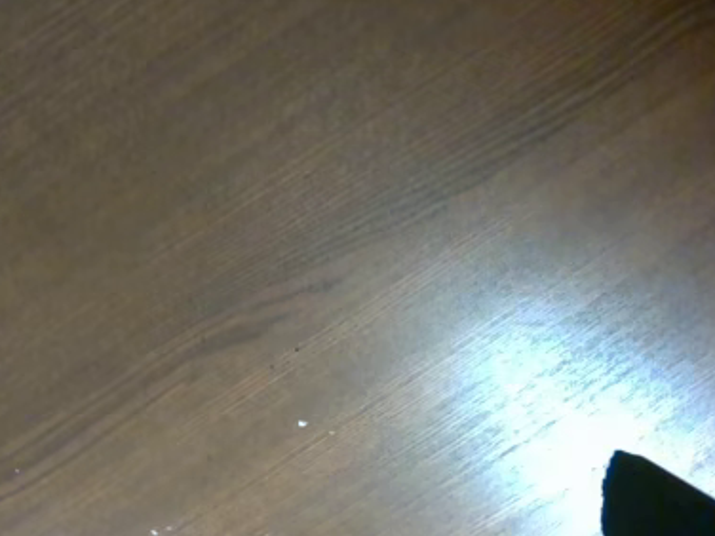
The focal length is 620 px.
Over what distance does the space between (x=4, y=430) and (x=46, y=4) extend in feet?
0.759

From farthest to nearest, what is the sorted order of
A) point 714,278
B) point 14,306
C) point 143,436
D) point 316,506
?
point 714,278 → point 316,506 → point 143,436 → point 14,306

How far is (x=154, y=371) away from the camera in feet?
1.097

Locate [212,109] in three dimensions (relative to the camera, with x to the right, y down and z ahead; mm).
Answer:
(-79, -86, 325)

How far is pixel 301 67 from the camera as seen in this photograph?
0.334 m

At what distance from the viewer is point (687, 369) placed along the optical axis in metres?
0.415

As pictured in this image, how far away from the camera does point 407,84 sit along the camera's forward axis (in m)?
0.349

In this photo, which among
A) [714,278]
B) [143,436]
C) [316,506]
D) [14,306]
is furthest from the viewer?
[714,278]

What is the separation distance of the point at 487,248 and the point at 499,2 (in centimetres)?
13.6

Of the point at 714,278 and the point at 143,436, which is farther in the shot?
the point at 714,278

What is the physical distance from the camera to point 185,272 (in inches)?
13.06

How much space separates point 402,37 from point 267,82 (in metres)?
0.079

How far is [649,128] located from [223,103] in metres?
0.248

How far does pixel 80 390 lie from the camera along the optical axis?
325mm

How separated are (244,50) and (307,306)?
14.5 cm

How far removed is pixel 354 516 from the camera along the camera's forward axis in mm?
375

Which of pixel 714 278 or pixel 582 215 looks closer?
pixel 582 215

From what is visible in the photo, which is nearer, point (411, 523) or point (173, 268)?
point (173, 268)

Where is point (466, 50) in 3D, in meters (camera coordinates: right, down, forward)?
(0.059, -0.121, 0.355)

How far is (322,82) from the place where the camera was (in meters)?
0.338

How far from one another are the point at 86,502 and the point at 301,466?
0.413ft

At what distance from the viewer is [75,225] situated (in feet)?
1.029

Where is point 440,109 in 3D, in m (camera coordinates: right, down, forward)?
(0.045, -0.089, 0.355)
